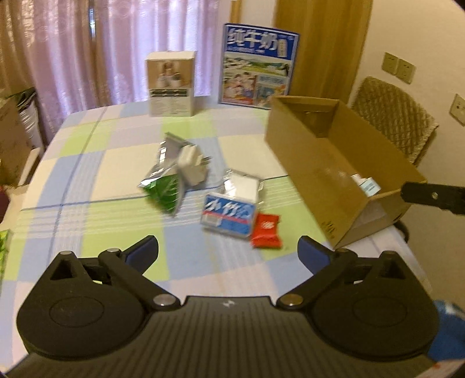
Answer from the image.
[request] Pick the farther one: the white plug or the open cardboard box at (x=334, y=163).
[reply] white plug
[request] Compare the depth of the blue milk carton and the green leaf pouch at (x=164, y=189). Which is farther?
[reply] blue milk carton
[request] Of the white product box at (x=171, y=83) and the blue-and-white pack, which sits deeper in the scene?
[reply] white product box
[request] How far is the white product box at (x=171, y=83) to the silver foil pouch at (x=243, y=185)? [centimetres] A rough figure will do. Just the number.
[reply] 37
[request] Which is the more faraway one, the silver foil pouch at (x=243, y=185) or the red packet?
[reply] silver foil pouch
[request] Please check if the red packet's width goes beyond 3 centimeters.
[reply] Yep.
